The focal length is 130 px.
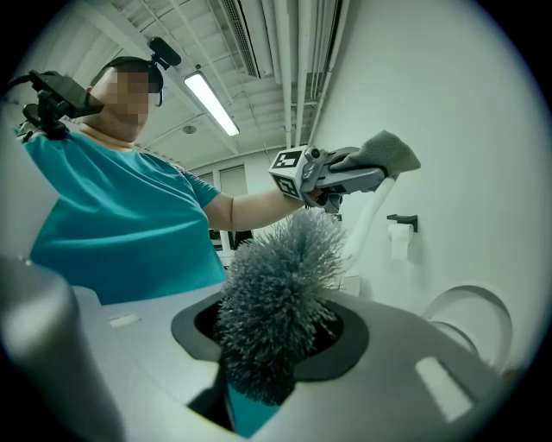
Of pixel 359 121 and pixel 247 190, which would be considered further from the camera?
pixel 247 190

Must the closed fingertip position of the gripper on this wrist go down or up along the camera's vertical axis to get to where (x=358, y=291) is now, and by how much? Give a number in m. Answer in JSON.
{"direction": "down", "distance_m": 0.621}

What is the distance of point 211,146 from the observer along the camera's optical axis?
2.50 metres

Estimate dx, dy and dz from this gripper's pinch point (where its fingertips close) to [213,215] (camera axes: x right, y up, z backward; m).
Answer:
(-0.168, 0.057, -0.259)

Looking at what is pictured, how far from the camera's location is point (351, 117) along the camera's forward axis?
896 mm

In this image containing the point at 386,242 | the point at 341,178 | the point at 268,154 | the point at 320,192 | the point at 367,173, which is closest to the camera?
the point at 367,173

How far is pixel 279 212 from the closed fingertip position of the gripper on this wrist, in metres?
0.24

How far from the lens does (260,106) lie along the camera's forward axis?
171.1 centimetres

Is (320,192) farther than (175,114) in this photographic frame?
No

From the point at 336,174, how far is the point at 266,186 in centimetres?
286.7

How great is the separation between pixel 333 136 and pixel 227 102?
1565 millimetres

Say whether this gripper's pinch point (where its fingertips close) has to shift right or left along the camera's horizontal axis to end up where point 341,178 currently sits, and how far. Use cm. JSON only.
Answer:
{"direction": "right", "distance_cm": 10.9}

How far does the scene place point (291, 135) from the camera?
2.28 m

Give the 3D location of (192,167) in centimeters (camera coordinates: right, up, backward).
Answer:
(-213.7, 131.3, -304.1)

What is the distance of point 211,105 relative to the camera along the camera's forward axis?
3.955ft

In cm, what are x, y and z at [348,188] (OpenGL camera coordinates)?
(11.8, 4.4, -18.2)

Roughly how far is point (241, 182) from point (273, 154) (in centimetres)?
104.9

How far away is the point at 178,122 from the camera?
1.61 m

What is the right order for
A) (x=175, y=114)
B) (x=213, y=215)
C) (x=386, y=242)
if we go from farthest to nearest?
(x=175, y=114) → (x=386, y=242) → (x=213, y=215)

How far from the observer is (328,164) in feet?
0.69

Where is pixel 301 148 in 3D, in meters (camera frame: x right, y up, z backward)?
(0.056, 0.131, -0.230)

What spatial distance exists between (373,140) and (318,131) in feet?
7.37

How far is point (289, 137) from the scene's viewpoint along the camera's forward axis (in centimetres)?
213.3

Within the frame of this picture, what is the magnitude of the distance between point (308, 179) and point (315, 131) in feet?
7.89

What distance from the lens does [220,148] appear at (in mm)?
2660

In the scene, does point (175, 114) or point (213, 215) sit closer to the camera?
point (213, 215)

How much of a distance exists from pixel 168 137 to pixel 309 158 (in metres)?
2.97
